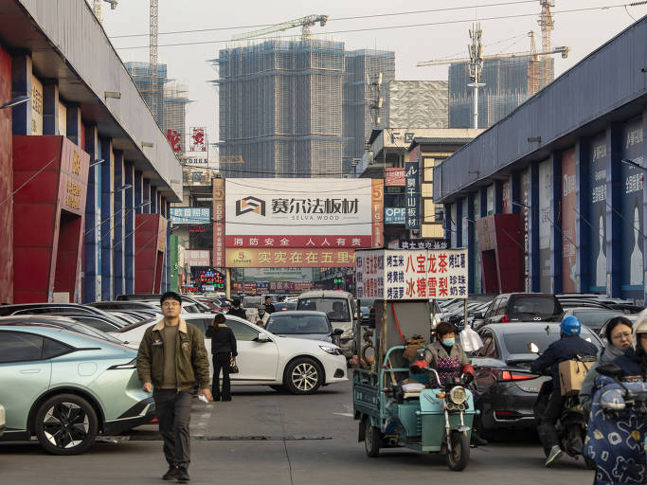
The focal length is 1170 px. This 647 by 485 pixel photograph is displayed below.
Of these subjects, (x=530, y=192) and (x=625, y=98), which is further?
(x=530, y=192)

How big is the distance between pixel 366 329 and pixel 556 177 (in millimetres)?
42414

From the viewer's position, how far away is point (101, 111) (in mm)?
47049

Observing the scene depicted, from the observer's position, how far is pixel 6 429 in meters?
12.9

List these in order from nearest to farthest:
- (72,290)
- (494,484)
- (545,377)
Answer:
(494,484), (545,377), (72,290)

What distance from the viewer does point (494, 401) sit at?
13910mm

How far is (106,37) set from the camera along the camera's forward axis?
154 ft

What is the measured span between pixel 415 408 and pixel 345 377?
1022 centimetres

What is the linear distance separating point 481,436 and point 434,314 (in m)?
1.67

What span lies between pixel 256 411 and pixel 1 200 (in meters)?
15.1

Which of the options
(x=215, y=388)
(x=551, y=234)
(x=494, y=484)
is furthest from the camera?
(x=551, y=234)

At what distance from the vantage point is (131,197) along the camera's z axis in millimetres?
64772

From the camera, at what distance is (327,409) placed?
19.4m

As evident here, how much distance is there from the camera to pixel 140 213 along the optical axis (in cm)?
7146

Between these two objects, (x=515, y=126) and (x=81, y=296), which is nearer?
(x=81, y=296)

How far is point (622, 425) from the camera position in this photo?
6969 mm

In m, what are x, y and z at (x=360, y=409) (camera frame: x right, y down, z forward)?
(0.44, 1.97, 13.81)

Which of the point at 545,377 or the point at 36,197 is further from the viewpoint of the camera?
the point at 36,197

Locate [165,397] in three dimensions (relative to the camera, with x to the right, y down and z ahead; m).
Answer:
(-1.51, 1.48, 11.21)

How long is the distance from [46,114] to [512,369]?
28.8 m

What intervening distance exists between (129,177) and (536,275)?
903 inches

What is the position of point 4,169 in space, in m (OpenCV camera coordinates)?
(-8.70, -2.00, 31.96)

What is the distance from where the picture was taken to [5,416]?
1255 centimetres
